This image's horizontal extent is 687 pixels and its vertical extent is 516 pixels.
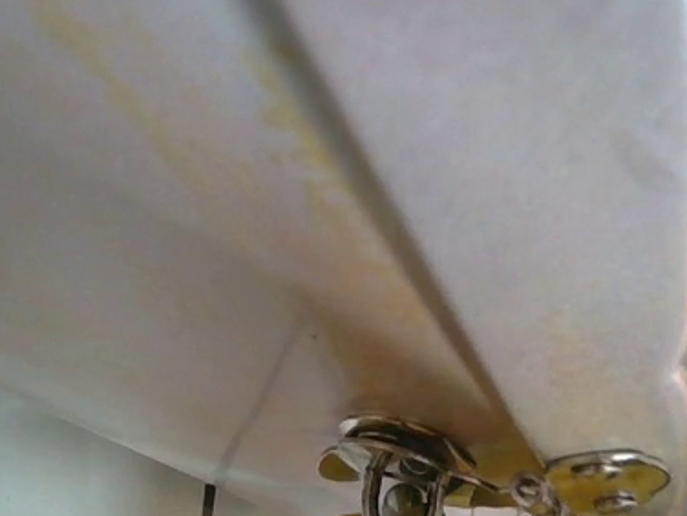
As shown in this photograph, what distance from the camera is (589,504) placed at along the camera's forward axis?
73 mm

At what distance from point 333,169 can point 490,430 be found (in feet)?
0.116

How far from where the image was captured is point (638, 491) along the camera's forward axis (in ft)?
0.232

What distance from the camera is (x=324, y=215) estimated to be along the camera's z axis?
50 millimetres

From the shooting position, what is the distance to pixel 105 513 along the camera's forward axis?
13.9cm

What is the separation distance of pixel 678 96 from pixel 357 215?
0.021m

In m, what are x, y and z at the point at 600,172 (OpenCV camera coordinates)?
(0.015, -0.005, 0.042)

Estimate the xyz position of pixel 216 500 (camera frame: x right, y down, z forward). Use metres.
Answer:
(-0.029, 0.056, 0.168)

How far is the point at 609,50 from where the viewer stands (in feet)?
0.123

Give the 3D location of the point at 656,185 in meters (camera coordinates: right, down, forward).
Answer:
(0.019, -0.004, 0.042)

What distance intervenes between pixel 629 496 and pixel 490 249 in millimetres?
40

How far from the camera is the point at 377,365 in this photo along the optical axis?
0.217 feet

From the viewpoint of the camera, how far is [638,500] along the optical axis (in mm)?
73

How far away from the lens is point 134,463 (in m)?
0.145

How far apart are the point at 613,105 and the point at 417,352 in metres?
0.029

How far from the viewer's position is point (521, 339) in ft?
0.180

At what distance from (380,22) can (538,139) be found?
11 millimetres

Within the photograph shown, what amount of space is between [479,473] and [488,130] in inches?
1.94
